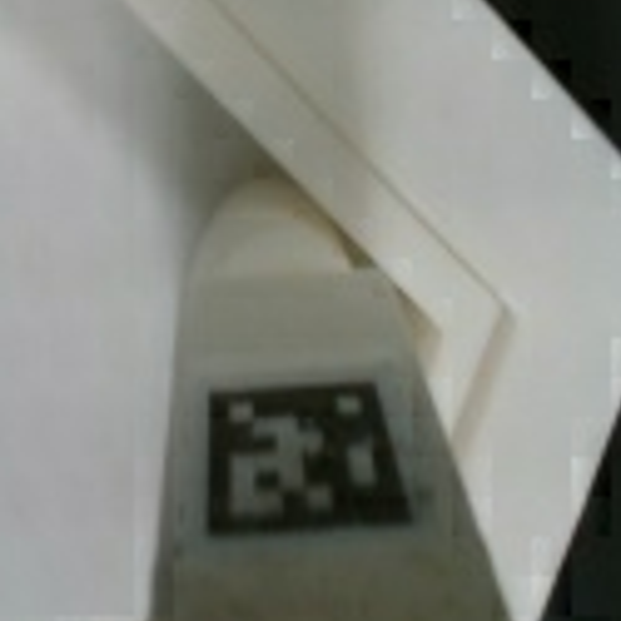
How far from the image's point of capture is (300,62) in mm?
117

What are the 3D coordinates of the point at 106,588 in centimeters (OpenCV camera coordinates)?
(-4.0, 3.1, 15.2)

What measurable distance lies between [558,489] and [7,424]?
0.325 feet

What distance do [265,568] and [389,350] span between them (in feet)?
0.096

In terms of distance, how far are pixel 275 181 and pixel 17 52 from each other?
47mm

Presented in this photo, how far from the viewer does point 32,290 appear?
142 millimetres

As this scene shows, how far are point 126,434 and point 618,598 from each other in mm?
103

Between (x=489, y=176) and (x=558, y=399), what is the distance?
0.082 feet

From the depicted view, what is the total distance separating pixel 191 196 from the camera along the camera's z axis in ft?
0.469

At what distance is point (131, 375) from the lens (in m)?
0.146

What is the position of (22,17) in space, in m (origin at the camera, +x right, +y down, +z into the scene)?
(-0.051, -0.029, 0.135)

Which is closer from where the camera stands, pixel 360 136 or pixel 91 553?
pixel 360 136

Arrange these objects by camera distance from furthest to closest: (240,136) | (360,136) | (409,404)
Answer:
(240,136)
(360,136)
(409,404)

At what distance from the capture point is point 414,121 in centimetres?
12.1

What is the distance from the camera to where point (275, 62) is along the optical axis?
11.7 cm

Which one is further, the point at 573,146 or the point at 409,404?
the point at 573,146

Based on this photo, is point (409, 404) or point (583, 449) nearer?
point (409, 404)

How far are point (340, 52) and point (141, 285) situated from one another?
0.159 ft

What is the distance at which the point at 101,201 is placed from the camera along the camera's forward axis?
0.463ft

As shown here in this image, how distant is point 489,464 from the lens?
0.433 ft

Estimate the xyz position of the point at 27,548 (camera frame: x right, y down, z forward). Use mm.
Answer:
(-54, 26, 149)

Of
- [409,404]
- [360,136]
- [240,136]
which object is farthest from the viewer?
[240,136]

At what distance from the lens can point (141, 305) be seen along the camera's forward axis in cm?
14.5
